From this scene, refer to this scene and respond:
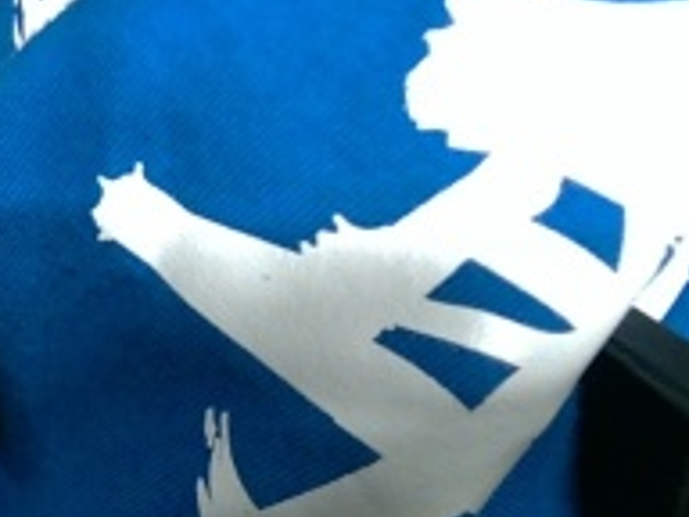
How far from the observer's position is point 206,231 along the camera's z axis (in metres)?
0.07

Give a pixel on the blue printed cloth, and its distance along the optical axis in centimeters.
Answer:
[367,310], 6.8 centimeters

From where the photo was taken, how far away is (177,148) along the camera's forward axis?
0.07 m

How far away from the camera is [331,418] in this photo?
70 mm

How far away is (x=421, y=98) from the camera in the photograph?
0.07 meters

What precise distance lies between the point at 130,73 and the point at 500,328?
0.04 m

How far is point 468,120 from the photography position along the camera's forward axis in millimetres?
68

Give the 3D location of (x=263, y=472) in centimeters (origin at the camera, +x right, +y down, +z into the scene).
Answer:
(-0.8, 2.0, 7.2)

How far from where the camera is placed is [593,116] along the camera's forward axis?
0.220 ft

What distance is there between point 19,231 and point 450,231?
4.0cm

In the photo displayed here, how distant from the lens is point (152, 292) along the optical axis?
7.0cm

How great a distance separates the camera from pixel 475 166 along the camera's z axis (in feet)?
0.22

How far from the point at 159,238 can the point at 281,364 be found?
0.62 inches

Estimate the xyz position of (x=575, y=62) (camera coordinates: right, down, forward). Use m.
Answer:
(0.018, -0.015, 0.067)
